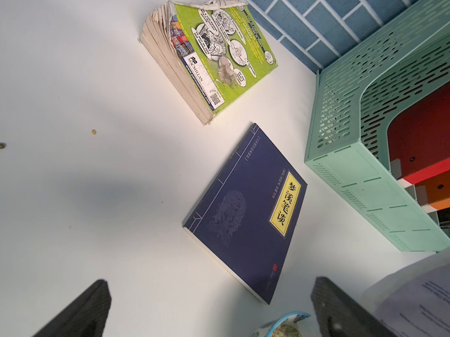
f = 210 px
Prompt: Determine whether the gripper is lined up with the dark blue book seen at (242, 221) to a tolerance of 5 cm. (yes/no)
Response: no

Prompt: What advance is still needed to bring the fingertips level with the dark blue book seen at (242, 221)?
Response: 0.137 m

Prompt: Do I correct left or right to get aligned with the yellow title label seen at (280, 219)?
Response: right

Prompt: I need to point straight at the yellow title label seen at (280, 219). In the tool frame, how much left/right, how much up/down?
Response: right by 0.094 m and down by 0.109 m

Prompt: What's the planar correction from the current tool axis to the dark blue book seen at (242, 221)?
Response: right by 0.037 m and down by 0.088 m

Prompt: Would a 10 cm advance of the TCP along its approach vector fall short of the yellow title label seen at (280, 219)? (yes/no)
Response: yes

